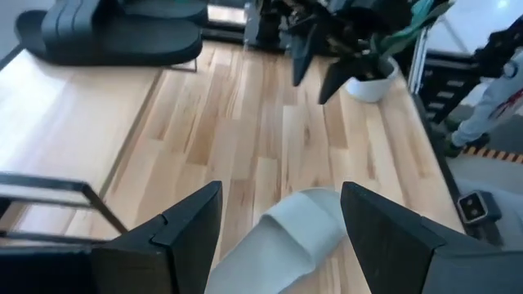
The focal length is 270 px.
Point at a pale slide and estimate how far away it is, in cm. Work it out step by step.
Pixel: (297, 235)
Edge pixels: (255, 227), (306, 273)
Apparent size = sqrt((306 - 255)**2 + (273 - 227)**2) = 69 px
Real size ~ 9.3 cm
Distance = focal length * real size / apparent size = 270 * 9.3 / 69 = 36.4 cm
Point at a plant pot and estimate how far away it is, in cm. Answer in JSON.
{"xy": [368, 91], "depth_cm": 58.8}
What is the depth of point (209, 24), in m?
0.703
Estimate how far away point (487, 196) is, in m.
0.423
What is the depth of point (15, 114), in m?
0.308
